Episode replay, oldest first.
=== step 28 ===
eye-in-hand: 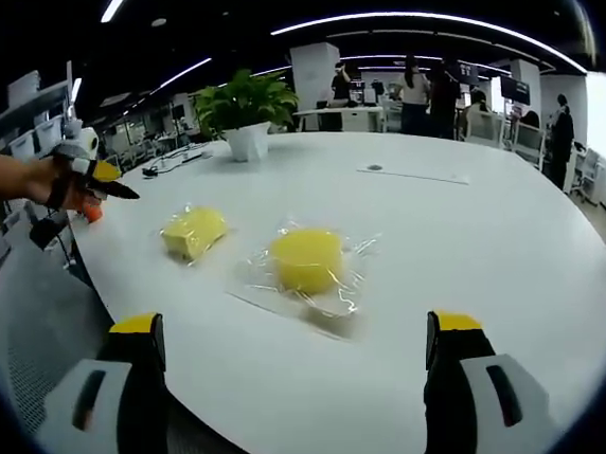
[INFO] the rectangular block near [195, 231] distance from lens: 30.0cm
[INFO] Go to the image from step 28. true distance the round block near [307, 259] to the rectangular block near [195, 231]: 17.8cm
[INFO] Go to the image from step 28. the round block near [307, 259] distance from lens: 22.9cm
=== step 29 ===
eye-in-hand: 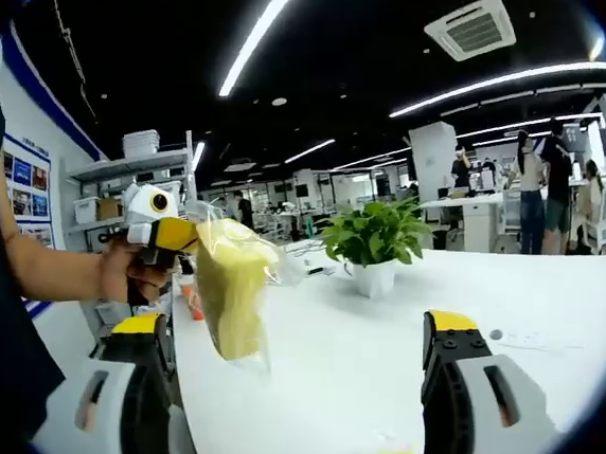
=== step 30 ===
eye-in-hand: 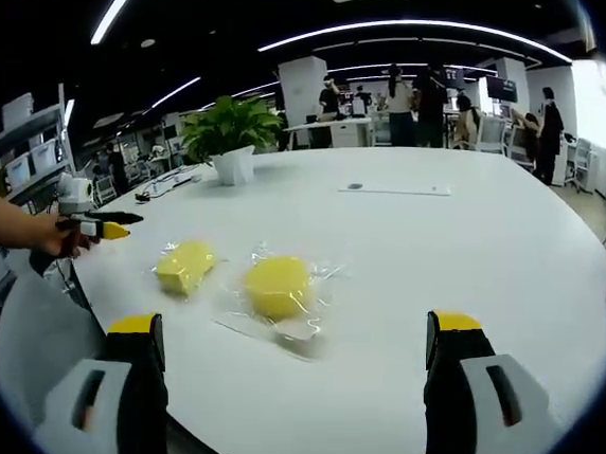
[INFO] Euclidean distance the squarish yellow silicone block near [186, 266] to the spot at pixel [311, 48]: 589.4cm
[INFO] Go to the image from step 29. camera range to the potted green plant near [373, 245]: 58.7cm
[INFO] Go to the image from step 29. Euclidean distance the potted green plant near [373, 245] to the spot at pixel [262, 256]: 51.2cm
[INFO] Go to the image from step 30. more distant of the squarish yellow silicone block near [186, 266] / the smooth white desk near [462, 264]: the squarish yellow silicone block
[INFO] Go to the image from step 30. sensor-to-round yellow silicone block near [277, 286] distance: 24.5cm
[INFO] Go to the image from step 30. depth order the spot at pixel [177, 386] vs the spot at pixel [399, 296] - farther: the spot at pixel [399, 296]
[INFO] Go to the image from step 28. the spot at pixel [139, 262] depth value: 31.3cm
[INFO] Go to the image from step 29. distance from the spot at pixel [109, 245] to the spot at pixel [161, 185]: 195.7cm
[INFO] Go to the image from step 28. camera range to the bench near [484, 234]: 27.1cm
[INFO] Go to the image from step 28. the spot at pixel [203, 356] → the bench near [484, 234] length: 41.5cm
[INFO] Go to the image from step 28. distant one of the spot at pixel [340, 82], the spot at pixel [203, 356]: the spot at pixel [340, 82]
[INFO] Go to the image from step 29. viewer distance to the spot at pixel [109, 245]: 19.5cm
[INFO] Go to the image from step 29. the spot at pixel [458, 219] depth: 317.7cm
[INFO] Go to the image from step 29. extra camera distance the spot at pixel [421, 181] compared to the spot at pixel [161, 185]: 343.6cm
